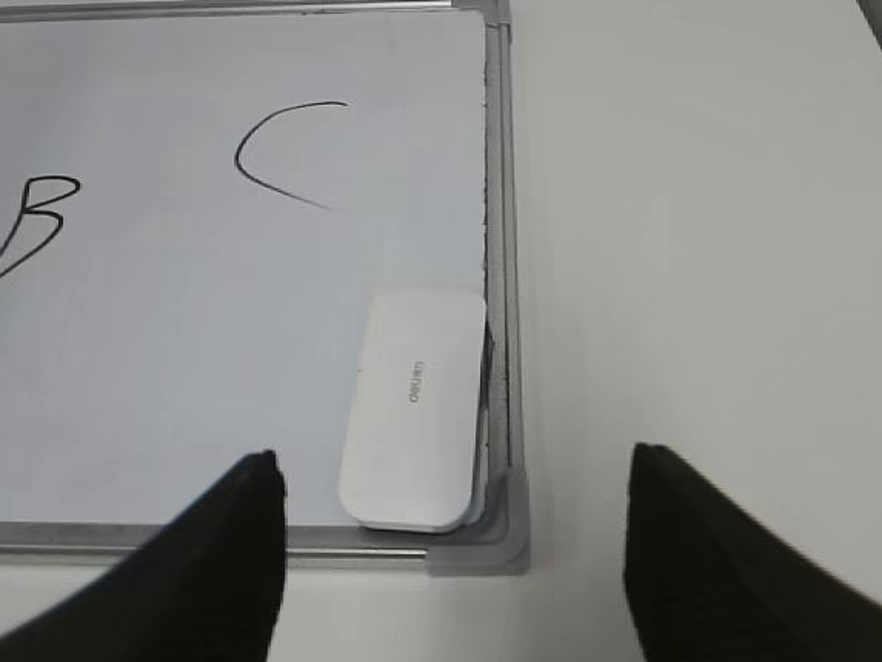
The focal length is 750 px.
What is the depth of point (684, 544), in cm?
9.4
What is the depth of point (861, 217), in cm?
45.7
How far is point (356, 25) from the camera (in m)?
0.59
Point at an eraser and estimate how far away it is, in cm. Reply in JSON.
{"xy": [413, 413], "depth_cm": 34.6}
